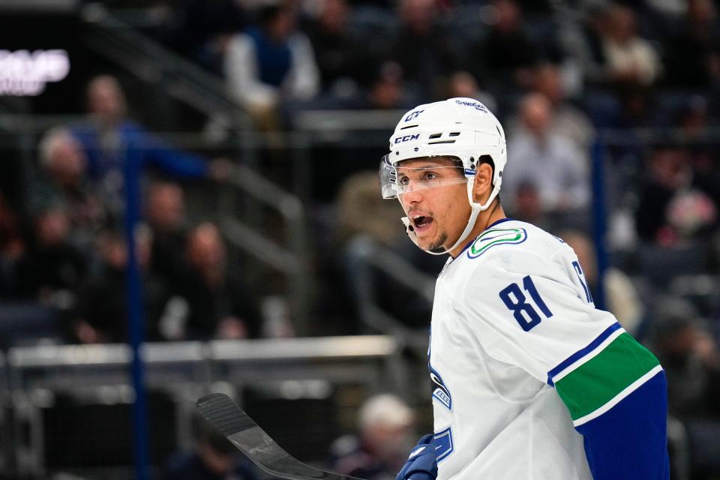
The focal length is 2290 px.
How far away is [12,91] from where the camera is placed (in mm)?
15930

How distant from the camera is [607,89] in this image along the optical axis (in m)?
19.3

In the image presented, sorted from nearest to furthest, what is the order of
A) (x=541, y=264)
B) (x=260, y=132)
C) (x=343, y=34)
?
(x=541, y=264), (x=260, y=132), (x=343, y=34)

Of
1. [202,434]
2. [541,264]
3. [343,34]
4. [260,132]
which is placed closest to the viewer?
[541,264]

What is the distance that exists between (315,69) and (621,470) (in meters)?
12.9

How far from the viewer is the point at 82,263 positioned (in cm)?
1167

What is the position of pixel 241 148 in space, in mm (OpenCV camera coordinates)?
(-616, -472, 11883)

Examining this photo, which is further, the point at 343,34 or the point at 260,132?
the point at 343,34

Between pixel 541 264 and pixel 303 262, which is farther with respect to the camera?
pixel 303 262

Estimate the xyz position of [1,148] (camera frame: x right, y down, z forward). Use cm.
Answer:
(-183, -47, 1174)

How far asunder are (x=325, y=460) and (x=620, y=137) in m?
2.33

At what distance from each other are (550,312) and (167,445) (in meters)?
6.90

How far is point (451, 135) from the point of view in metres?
5.07

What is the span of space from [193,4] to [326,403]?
21.5ft

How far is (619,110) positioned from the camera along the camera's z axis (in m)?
18.5

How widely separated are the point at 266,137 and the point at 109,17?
6.10 metres

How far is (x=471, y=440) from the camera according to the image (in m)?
4.82

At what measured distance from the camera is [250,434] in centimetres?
522

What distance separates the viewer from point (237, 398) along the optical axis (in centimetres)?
1132

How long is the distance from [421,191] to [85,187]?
663 cm

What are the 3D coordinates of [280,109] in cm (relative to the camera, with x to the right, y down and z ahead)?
(-52, -86, 1503)

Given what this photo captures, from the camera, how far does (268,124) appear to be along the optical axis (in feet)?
48.3

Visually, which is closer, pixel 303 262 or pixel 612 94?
pixel 303 262
